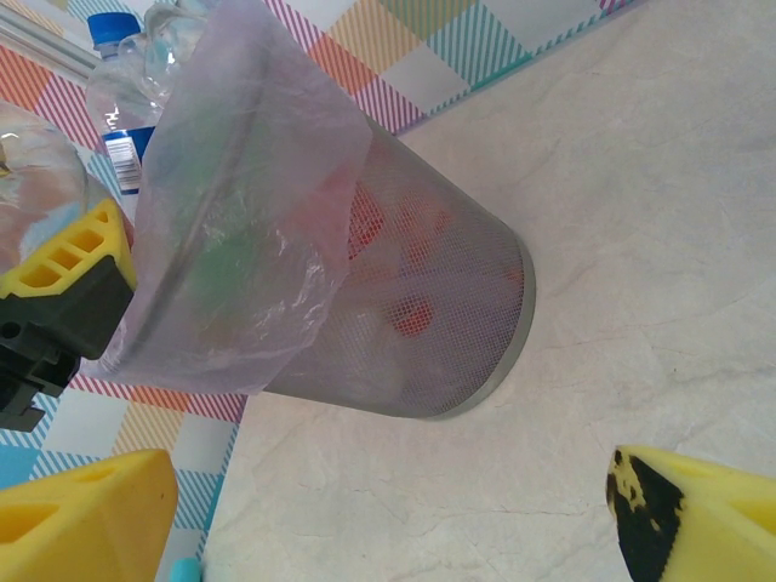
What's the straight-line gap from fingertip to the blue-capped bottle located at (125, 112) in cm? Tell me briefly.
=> Approximately 32.4 cm.
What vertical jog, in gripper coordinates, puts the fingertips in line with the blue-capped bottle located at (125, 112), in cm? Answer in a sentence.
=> You'd move 4.1 cm up.
